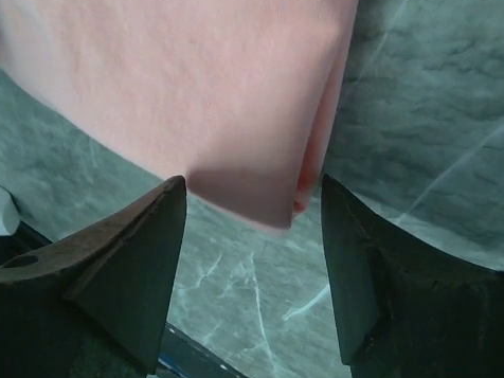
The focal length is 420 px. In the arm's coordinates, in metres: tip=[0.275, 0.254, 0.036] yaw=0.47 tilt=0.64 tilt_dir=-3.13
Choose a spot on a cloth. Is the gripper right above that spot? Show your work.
Cloth: at (177, 15)
Spot straight below the gripper: (255, 183)
Gap right in the image ~ -0.036 m
Gap up in the image ~ 0.053 m
Image right, in the arm's axes = (cos(yaw), sin(yaw)) = (cos(0.47), sin(0.47)) = (0.892, 0.453)
Image up, in the arm's axes = (-sin(yaw), cos(yaw)) = (-0.453, 0.892)
Move = gap right * image right + gap up * image up = -0.036 * (0.892, 0.453) + 0.053 * (-0.453, 0.892) = (-0.056, 0.031) m
Target = tip + move = (0.275, 0.254) + (-0.056, 0.031) = (0.219, 0.285) m
Length of the move = sqrt((-0.056)**2 + 0.031**2) = 0.064 m
Lined up (within 0.02 m)? 0.064 >= 0.02, so no
